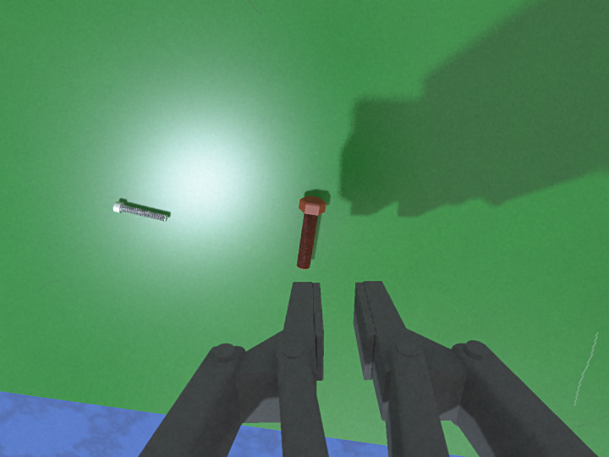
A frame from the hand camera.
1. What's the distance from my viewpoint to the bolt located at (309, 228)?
15.7 cm
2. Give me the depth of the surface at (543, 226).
15.9 cm
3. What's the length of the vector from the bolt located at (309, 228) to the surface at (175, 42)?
8.4 cm
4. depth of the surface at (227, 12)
13.3 cm
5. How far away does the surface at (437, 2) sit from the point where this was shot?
12.8 cm
